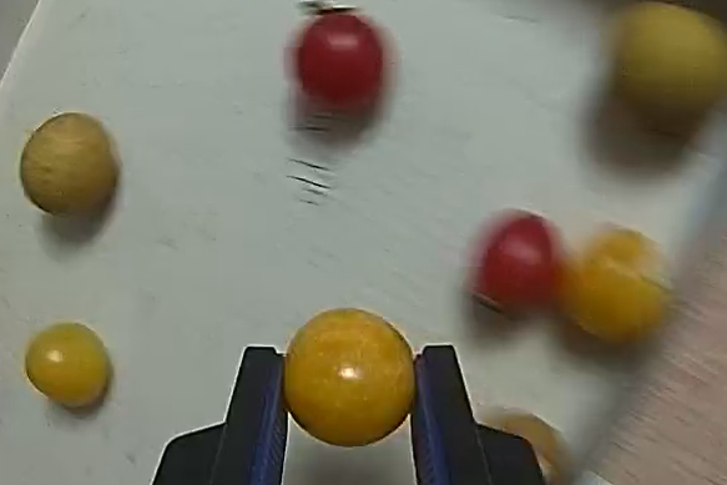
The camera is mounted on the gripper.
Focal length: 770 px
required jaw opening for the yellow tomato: 2.0 centimeters.
